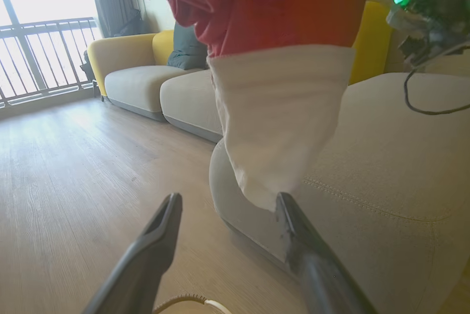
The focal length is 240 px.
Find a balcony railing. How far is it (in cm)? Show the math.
Location: (5, 65)
Endpoints: (6, 25), (17, 101)
Apparent span = sqrt((17 - 6)^2 + (101 - 25)^2) = 77 px
True span ≈ 79.2 cm
Depth = focal length * true span / apparent span = 240 * 79.2 / 77 = 246.9 cm
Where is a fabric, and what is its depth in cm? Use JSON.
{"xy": [188, 57], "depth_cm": 185.9}
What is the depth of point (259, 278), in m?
0.665
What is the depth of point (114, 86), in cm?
219.7
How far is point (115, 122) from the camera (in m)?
2.037
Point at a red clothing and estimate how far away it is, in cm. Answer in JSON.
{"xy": [242, 26], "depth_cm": 13.4}
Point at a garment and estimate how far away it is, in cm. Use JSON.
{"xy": [282, 135], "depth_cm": 14.1}
